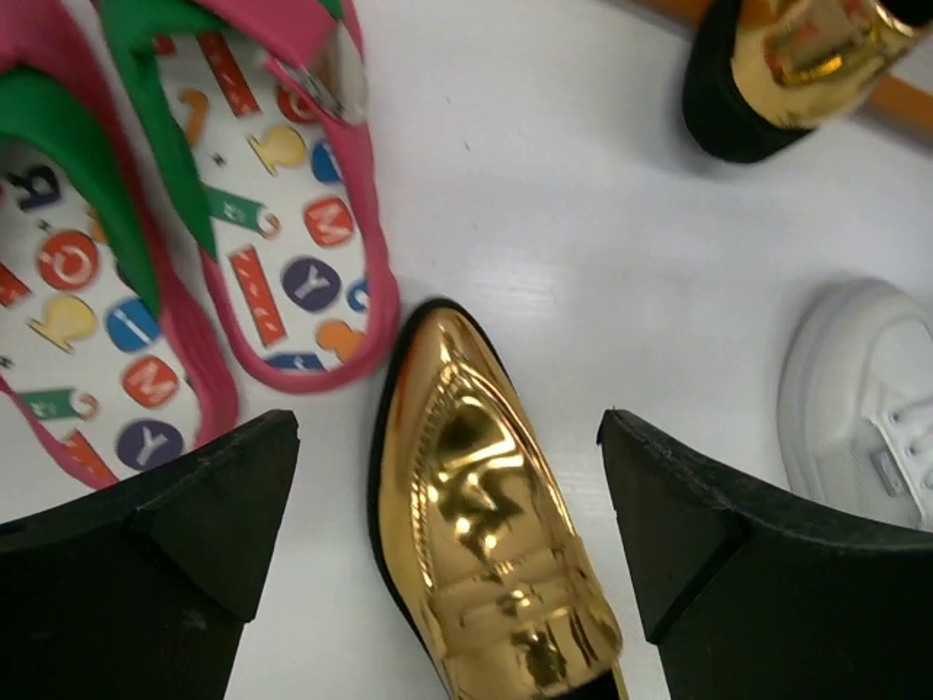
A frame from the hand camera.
Q: If the robot collected items in top-down order as shown in the photo, which of the white sneaker located at x=856, y=382 or the gold loafer located at x=481, y=554 would be collected earlier?
A: the white sneaker
Q: If the photo is cropped starting at the upper edge, would the white sneaker located at x=856, y=382 be removed before the gold loafer located at x=481, y=554?
A: yes
Q: Which way do you tap the gold loafer located at x=481, y=554, left or right in this view, to close the gap between it and the white sneaker located at x=856, y=382?
A: right
Q: If you stuck a marker halfway between the gold loafer located at x=481, y=554 and the white sneaker located at x=856, y=382, which side of the marker would the gold loafer located at x=481, y=554 be on, left or right?
A: left
